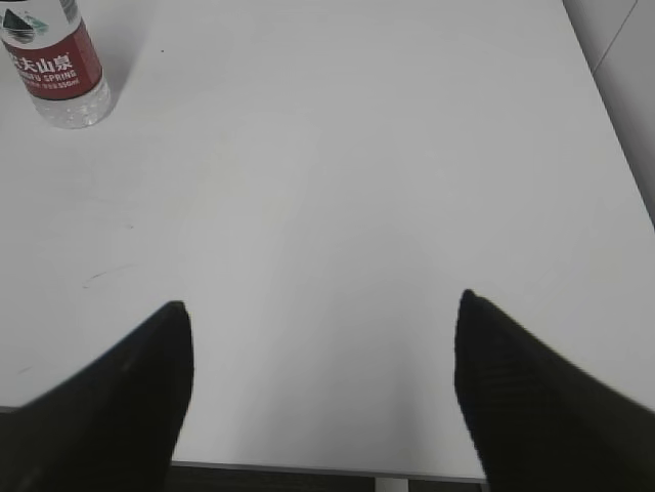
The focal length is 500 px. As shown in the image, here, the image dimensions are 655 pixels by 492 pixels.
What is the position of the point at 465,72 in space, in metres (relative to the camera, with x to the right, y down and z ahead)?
(0.137, -0.158, 0.513)

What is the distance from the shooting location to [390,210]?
403 millimetres

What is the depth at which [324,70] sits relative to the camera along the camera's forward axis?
0.50m

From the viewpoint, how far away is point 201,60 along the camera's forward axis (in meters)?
0.49

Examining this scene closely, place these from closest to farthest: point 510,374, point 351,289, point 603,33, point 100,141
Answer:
point 510,374, point 351,289, point 100,141, point 603,33

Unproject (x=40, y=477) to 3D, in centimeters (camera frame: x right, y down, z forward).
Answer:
(-3.4, 2.9, 5.9)

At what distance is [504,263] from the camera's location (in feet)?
1.25

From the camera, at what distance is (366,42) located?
20.84 inches

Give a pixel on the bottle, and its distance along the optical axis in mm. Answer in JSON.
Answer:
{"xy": [57, 67], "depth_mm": 364}

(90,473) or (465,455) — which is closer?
(90,473)

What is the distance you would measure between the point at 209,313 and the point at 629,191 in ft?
1.19

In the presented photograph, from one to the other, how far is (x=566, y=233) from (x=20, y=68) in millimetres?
433

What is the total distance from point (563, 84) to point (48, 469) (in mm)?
554

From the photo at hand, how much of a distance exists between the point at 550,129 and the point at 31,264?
446 mm

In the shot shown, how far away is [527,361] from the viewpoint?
89mm

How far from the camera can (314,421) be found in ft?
1.00

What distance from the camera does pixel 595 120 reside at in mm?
484

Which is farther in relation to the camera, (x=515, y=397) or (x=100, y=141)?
(x=100, y=141)
